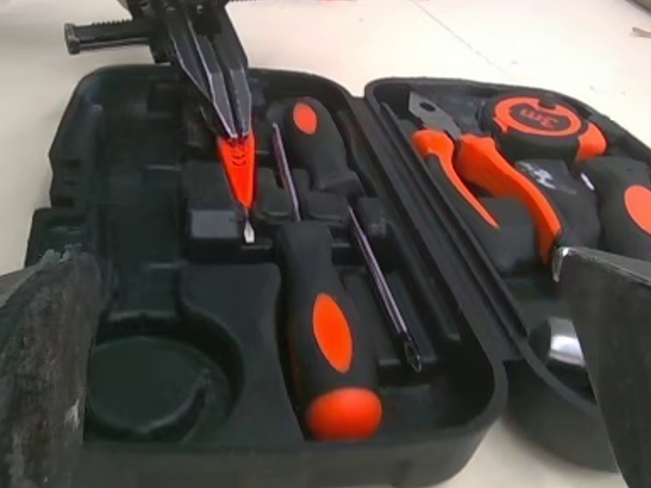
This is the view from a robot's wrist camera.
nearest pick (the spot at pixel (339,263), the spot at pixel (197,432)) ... spot at pixel (197,432)
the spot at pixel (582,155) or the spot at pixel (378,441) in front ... spot at pixel (378,441)
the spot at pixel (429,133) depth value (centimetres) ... 33.2
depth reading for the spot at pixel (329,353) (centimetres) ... 20.5
